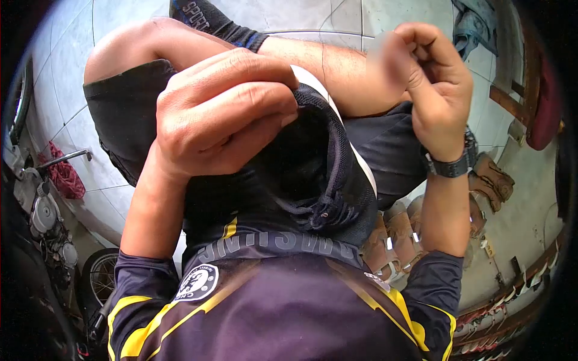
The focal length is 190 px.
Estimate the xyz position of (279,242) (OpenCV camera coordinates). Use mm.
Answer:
(-10, 83, 220)

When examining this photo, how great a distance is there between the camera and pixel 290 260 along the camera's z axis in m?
0.170

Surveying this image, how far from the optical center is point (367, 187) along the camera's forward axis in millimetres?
227

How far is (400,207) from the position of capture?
1.973ft

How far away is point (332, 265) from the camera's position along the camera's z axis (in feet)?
0.571

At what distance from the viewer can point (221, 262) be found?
0.179 metres

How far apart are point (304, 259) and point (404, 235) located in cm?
55.6

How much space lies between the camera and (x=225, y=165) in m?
0.131

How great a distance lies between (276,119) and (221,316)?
0.164 metres

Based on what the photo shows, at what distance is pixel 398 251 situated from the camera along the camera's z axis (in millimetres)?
549

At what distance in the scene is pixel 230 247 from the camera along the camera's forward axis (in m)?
0.213

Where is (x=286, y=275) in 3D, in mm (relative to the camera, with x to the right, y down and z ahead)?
(-1, 93, 155)

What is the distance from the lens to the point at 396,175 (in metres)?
0.259

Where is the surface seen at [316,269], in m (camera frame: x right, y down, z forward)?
(0.028, 0.092, 0.164)
